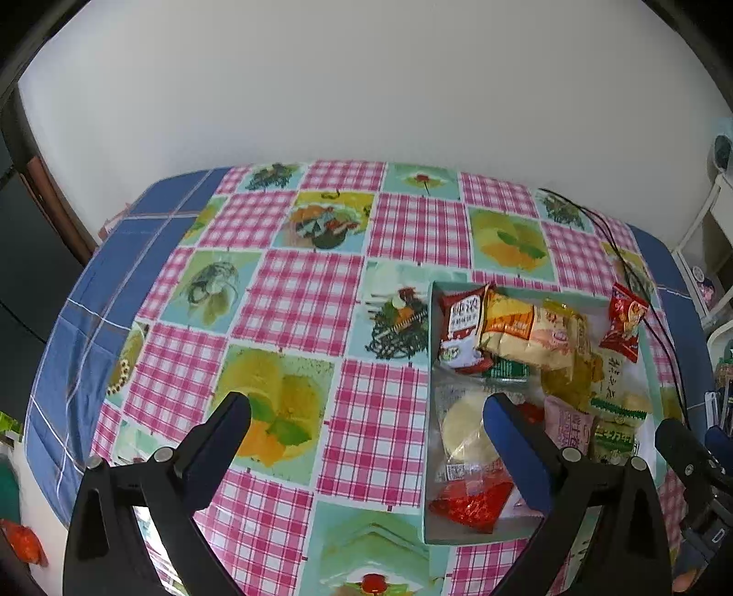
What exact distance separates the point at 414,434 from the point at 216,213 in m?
0.413

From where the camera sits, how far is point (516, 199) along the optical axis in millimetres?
368

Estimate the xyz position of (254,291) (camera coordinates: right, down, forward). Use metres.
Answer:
(-0.124, -0.027, 0.299)

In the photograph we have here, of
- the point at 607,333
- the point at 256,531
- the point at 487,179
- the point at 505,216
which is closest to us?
the point at 256,531

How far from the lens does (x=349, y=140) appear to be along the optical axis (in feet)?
1.320

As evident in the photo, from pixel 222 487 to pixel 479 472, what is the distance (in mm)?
211

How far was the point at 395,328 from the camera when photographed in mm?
270

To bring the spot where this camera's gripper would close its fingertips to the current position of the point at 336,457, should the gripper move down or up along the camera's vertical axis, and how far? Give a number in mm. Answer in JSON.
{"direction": "down", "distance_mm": 81}

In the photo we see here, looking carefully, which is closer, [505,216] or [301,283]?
[301,283]

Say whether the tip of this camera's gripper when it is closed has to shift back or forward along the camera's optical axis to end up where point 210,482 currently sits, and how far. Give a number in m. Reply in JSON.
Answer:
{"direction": "back", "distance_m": 0.063}

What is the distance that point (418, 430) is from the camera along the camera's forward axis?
21.9 centimetres

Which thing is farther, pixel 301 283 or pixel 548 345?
pixel 301 283

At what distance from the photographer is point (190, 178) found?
1.534ft

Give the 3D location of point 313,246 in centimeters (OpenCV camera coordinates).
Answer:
(-6.2, -8.2, 32.7)

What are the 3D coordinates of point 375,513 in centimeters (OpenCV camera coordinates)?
(0.8, 15.6, 18.2)

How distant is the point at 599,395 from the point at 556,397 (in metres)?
0.066

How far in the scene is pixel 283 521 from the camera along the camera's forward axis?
0.176 metres

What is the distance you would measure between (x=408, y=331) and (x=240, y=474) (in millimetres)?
205

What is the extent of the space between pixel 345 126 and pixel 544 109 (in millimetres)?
328

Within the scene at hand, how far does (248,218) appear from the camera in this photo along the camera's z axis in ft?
1.192

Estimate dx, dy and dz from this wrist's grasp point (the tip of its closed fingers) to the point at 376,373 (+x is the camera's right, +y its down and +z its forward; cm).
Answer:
(1.0, 1.7, 11.6)

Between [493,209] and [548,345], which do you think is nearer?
[548,345]

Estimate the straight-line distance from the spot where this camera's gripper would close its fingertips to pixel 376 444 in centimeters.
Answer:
11.0

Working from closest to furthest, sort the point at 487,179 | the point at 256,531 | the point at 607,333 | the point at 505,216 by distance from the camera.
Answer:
the point at 256,531
the point at 607,333
the point at 505,216
the point at 487,179

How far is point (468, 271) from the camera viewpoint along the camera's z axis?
0.985ft

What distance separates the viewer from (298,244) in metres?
0.329

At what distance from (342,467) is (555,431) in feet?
0.582
